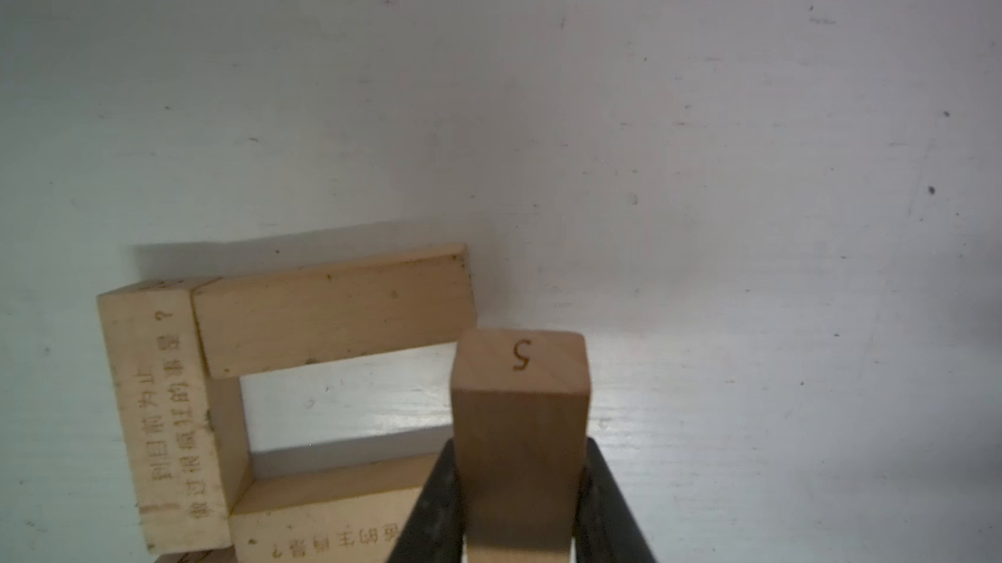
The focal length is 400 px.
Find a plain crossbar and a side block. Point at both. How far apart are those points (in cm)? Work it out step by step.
Plain crossbar: pixel (334, 307), depth ≈ 11.2 cm
Side block: pixel (160, 412), depth ≈ 11.2 cm
Offset across the image ≈ 5.7 cm
Depth offset = 11.2 − 11.2 = 0.0 cm
Straight-line distance = √(offset across the image² + depth offset²) = √(5.7² + 0.0²) = 5.7 cm
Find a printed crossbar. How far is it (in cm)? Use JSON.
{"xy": [327, 522], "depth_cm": 12.1}
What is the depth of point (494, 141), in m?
0.12
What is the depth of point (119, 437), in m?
0.13
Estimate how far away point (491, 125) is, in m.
0.12
